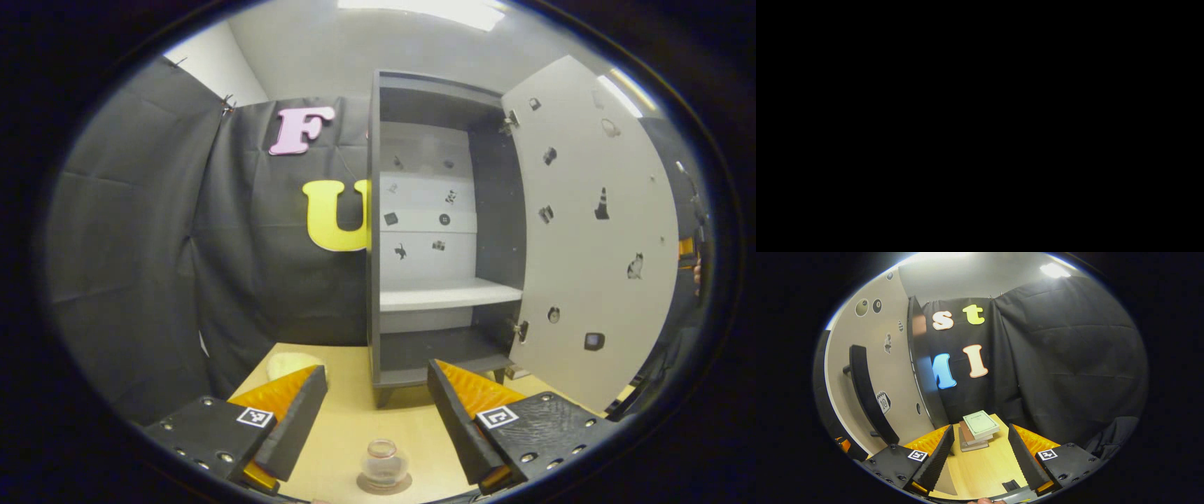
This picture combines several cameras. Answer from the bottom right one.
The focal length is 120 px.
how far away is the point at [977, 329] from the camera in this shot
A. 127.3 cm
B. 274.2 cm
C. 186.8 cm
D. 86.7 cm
D. 86.7 cm
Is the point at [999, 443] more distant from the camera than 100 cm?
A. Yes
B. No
B. No
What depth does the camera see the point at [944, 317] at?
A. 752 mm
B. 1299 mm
A. 752 mm
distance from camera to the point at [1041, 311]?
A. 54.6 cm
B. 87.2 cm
A. 54.6 cm
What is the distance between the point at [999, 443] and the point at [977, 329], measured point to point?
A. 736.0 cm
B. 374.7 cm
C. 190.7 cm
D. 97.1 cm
D. 97.1 cm
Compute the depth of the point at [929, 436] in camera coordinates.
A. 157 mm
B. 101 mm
B. 101 mm
